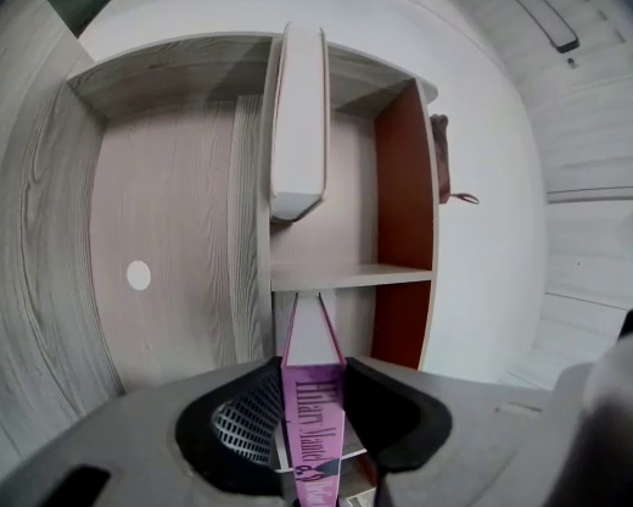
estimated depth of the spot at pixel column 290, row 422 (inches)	3.3
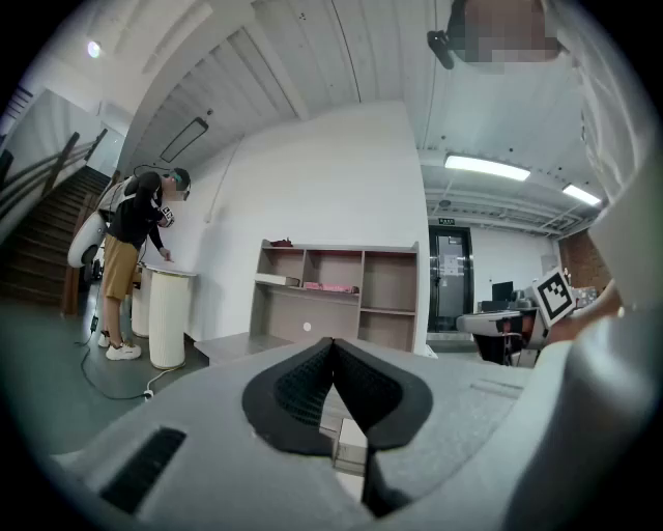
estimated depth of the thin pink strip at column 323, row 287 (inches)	29.0
